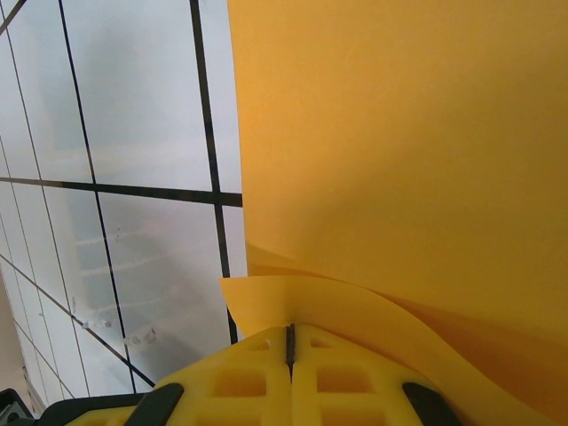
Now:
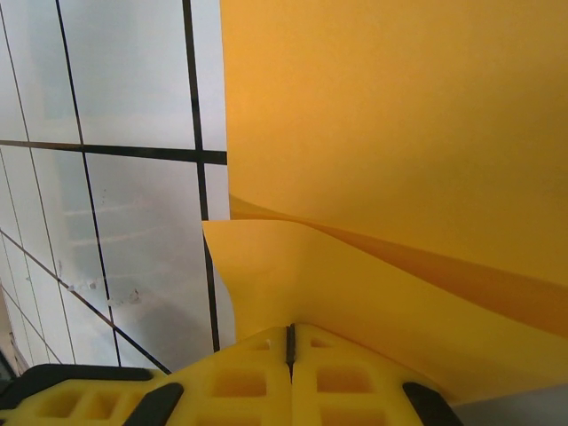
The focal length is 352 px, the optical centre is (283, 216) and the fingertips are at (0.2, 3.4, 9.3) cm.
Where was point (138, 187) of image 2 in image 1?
[152, 228]
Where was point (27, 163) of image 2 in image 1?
[39, 202]
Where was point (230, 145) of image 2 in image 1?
[245, 195]
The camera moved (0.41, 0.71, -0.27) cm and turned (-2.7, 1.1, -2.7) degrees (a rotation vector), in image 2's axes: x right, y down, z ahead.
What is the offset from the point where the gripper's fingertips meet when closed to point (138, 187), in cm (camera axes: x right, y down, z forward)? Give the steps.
In image 1: (152, 228)
Lens distortion: small
With the camera's turn undone = (152, 228) rotated by (2.7, -1.1, 2.7) degrees = (144, 205)
Disparity in y = 205 - 187 = 18 px
Pixels from centre = 205 - 216 = -11 px
Depth = (focal length × move down - pixels from centre × move ahead) / disparity = (352 × 0.71 - (-11) × (-0.27)) / 18 = (249.92 - 2.97) / 18 = 246.95 / 18 = 13.7 cm
Right of the camera = (x - centre x) × depth / focal length = (138 - 283) × 13.7 / 352 = -5.6 cm
Down from the camera = (y - centre y) × depth / focal length = (187 - 216) × 13.7 / 352 = -1.1 cm
From the fingertips = (right, down, depth) - fingertips = (-5.6, -1.1, 13.7) - (0.2, 3.4, 9.3) = (-5.8, -4.5, 4.4) cm
Between the fingers? no
